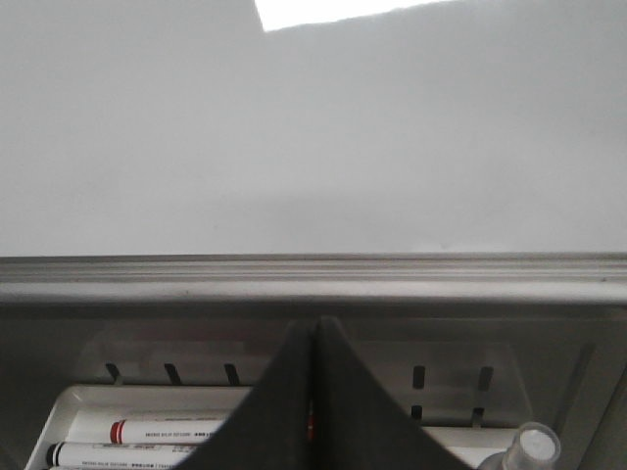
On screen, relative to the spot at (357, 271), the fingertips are lower.
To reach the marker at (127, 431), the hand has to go left.
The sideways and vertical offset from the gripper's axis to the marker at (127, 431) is 5 in to the left and 6 in down.
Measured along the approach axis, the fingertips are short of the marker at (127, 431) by 6 in.
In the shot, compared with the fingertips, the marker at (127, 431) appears lower.
